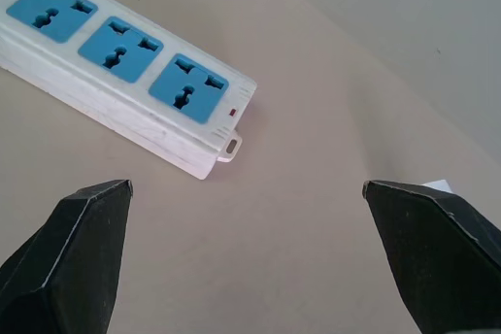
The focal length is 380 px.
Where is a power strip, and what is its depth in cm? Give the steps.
Position in the image: (4, 2)
Endpoints: (56, 97), (111, 0)
Apparent span = sqrt((111 - 56)^2 + (97 - 0)^2) = 112 px
Real span ≈ 6.4 cm
Depth = focal length * real span / apparent span = 380 * 6.4 / 112 = 21.7 cm
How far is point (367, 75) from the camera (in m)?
0.322
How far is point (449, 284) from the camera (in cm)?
7.0
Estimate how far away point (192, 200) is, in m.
0.222
